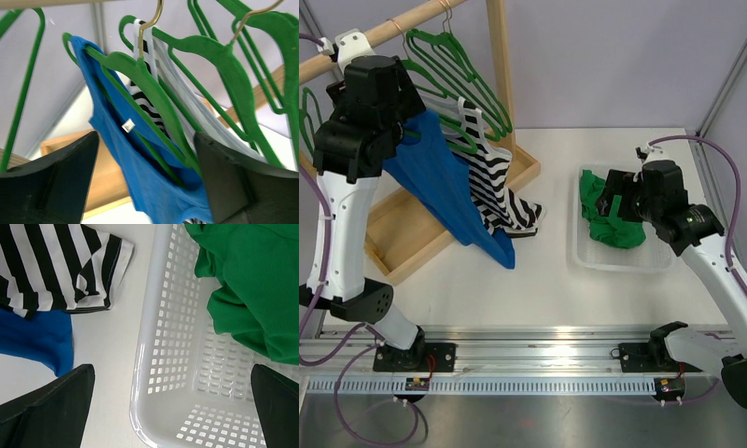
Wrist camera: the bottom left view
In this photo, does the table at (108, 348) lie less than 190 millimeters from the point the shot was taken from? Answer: no
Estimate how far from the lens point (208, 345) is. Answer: Close to 14.5 inches.
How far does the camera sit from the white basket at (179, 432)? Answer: Looks like 11.7 inches.
